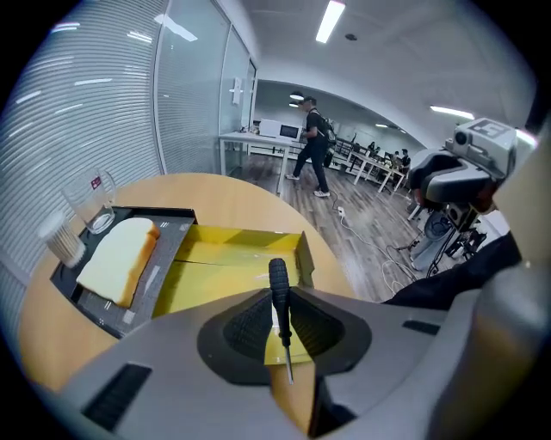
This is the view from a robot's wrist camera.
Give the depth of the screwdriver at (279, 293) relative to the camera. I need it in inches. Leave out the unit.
4.1
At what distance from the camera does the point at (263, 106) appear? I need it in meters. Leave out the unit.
2.979
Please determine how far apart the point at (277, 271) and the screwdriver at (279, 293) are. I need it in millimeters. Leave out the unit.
20
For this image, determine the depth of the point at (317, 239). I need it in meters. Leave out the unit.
0.306
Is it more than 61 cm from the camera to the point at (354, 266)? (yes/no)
Yes
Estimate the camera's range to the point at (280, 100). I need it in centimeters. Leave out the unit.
286.3
